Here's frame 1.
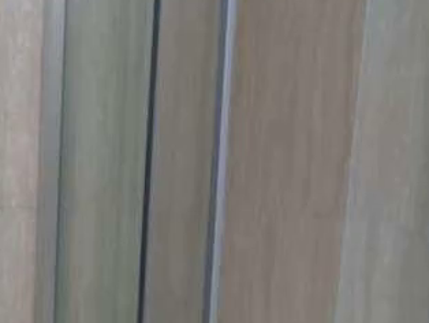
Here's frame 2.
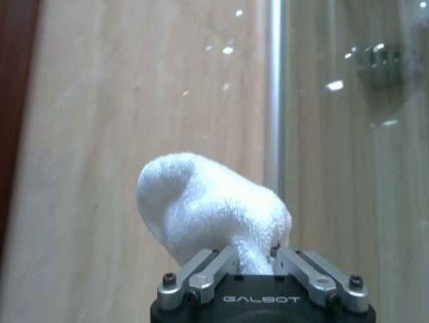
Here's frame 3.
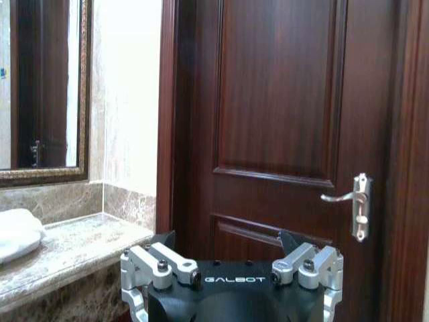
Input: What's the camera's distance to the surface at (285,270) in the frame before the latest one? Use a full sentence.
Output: From the lens, the surface at (285,270) in the frame before the latest one is about 6.3 in away.
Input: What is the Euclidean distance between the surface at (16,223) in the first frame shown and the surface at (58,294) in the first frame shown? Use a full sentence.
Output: As the crow flies, the surface at (16,223) in the first frame shown to the surface at (58,294) in the first frame shown is 4.7 in.
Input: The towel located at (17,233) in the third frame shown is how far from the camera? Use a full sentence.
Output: The towel located at (17,233) in the third frame shown has a depth from the camera of 23.5 in.
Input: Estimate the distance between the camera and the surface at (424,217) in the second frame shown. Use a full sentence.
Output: Seen from the camera, the surface at (424,217) in the second frame shown lies at a depth of 43.1 in.
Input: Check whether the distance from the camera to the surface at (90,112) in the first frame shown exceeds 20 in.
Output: yes
